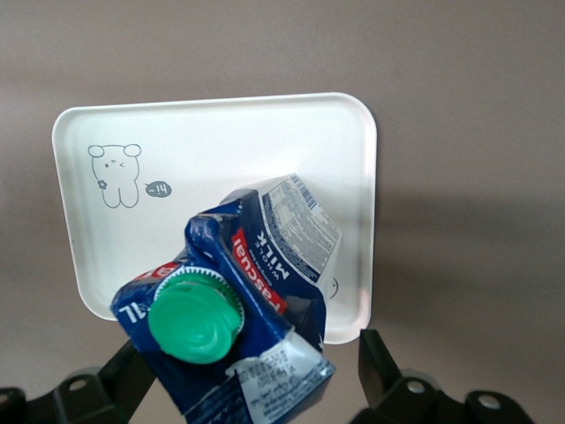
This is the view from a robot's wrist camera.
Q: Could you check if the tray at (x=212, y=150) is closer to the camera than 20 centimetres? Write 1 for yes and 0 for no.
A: 0
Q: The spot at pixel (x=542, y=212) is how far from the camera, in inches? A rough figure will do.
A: 10 inches.
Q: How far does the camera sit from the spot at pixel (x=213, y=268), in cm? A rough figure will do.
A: 11 centimetres.
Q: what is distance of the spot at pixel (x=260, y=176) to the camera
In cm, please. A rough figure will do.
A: 31 centimetres.
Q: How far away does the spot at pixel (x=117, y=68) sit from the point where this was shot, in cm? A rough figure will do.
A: 32 centimetres.
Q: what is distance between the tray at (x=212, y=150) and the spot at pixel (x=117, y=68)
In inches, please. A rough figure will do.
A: 5 inches.
